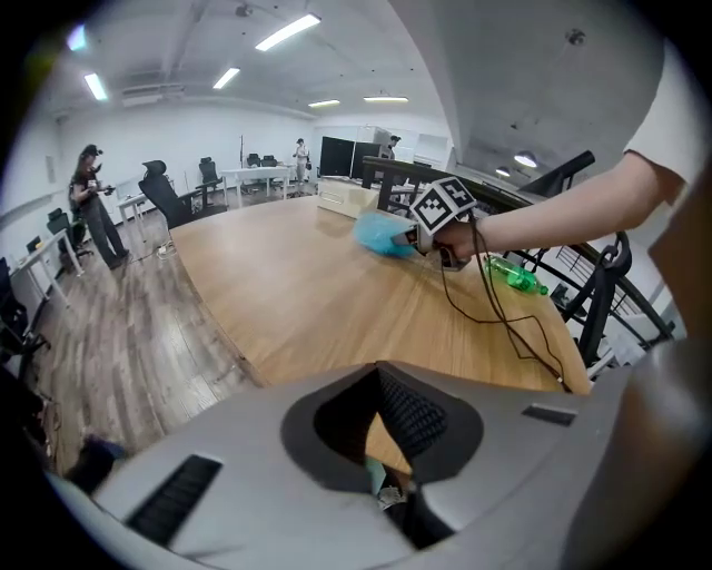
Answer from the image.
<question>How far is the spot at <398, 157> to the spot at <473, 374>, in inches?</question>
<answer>208.6</answer>
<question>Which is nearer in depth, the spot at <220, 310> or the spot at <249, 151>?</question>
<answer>spot at <220, 310></answer>
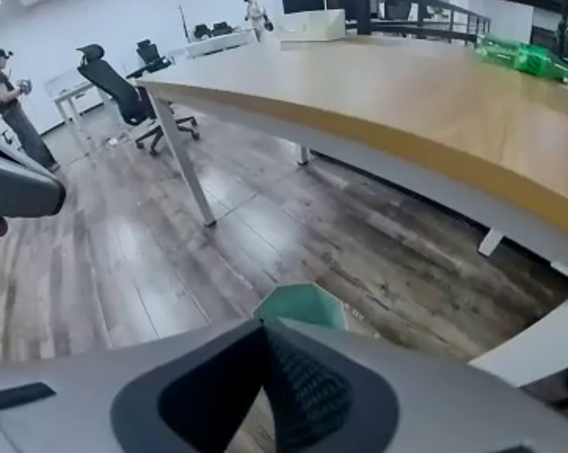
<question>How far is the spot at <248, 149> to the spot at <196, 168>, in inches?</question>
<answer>15.5</answer>
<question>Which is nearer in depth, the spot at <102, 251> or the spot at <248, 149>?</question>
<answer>spot at <102, 251></answer>
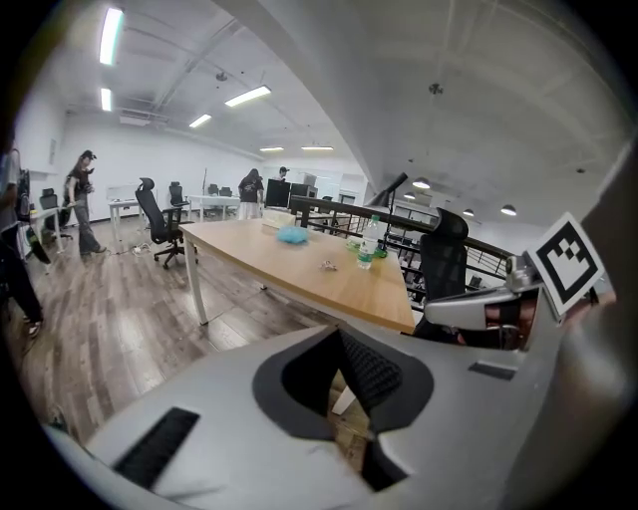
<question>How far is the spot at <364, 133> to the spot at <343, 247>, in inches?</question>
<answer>93.9</answer>
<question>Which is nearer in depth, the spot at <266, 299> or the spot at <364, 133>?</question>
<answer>spot at <266, 299></answer>
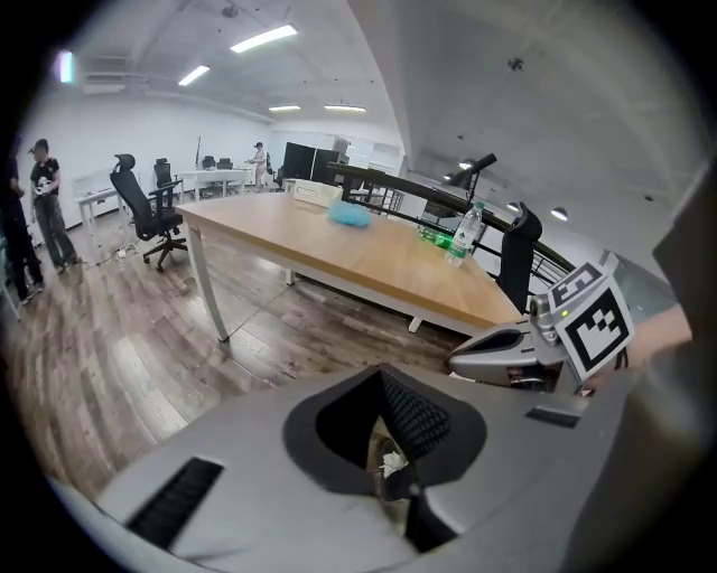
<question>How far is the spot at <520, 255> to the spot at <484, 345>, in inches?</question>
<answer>34.3</answer>
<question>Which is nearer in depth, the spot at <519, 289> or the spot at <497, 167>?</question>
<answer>spot at <519, 289></answer>
